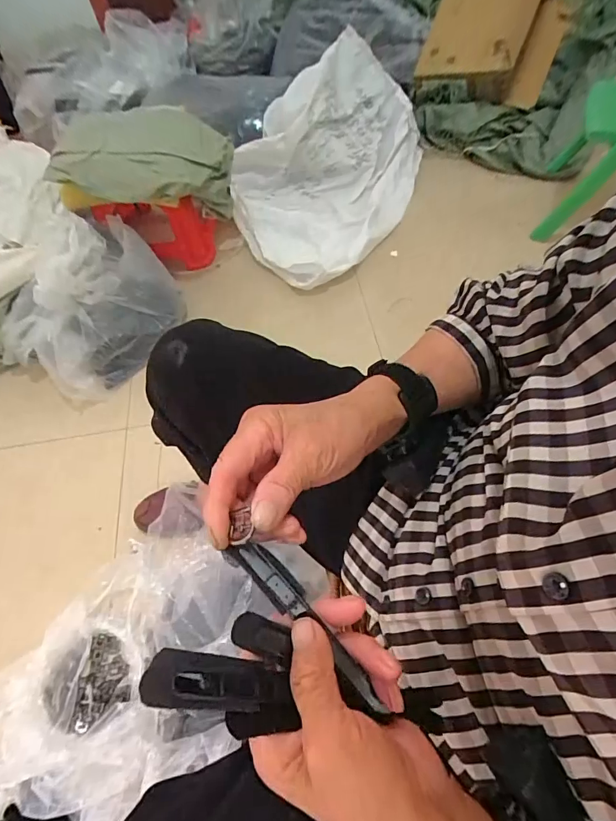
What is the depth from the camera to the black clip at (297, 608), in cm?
22.6
